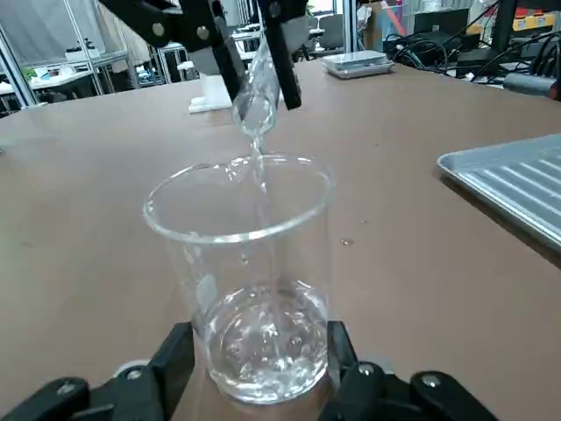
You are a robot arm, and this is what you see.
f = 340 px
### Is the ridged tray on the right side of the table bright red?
No, the ridged tray on the right is silvery grey.

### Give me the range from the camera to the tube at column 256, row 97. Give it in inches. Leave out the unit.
7.1

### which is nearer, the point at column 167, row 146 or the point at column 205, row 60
point at column 205, row 60

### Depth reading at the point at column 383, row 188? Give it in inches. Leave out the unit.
13.0

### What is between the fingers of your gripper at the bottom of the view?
A clear glass beaker with some liquid in it is between your gripper's fingers.

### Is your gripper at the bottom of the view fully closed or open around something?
It is open around something, with its fingers apart on either side of a clear container.

